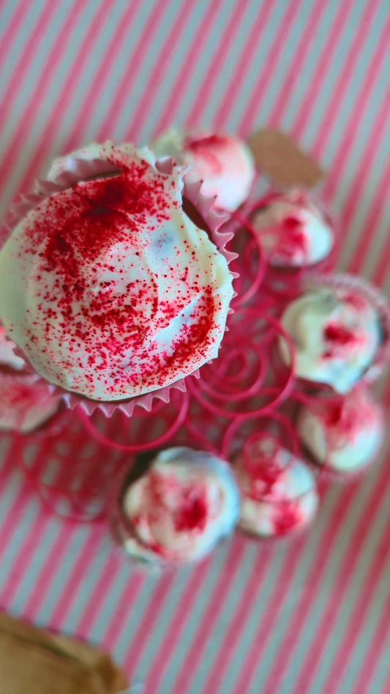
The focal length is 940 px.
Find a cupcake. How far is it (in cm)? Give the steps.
Position in the image: (178, 507)
Opposite edges: (124, 548), (229, 468)
Apparent span = √((229 - 124)² + (548 - 468)²) = 132 px
Real span ≈ 5.5 cm
Depth = focal length × real span / apparent span = 940 × 5.5 / 132 = 39.2 cm
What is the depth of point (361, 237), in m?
0.473
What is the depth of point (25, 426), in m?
0.415
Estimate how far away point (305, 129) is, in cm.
48.0
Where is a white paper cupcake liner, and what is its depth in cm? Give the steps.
Position in the image: (97, 168)
Opposite edges: (108, 162), (130, 414)
Apparent span = √((130 - 108)² + (414 - 162)²) = 253 px
Real span ≈ 8.3 cm
Depth = focal length × real span / apparent span = 940 × 8.3 / 253 = 30.8 cm
